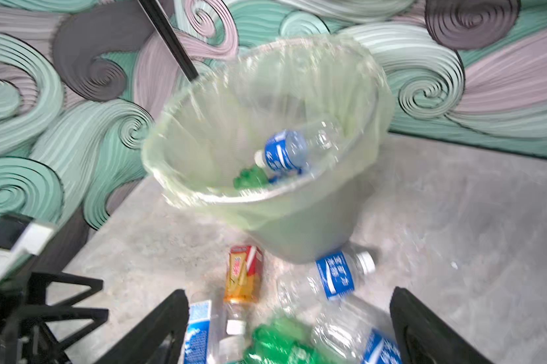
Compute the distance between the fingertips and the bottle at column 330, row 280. 27.8 centimeters
